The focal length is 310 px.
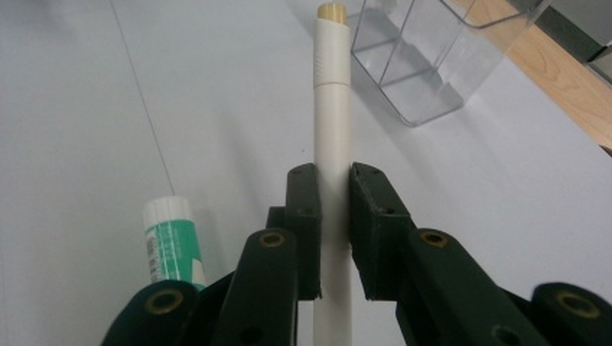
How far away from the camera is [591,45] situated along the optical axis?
1.23 meters

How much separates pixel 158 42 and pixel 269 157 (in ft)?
0.46

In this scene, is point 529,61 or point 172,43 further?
point 529,61

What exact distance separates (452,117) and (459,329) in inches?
8.75

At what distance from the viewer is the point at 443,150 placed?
22.4cm

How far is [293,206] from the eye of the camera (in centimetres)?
8.0

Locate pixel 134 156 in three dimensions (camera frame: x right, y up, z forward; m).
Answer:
(-0.110, 0.010, 0.201)

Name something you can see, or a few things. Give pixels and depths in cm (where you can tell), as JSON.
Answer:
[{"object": "clear organizer", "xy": [426, 68]}, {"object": "white pen", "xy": [334, 136], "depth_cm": 9.3}]

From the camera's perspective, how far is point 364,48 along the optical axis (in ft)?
0.80

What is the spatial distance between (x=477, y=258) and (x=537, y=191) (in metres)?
0.07

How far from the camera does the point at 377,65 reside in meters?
0.24

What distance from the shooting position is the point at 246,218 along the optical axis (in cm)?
18.8

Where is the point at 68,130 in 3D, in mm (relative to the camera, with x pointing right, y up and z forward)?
(-156, 28, 205)

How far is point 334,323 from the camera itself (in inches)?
3.57

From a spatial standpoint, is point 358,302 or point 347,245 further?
point 358,302

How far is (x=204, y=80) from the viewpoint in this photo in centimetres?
23.6

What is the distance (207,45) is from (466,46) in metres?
0.19

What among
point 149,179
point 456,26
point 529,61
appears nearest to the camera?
point 456,26
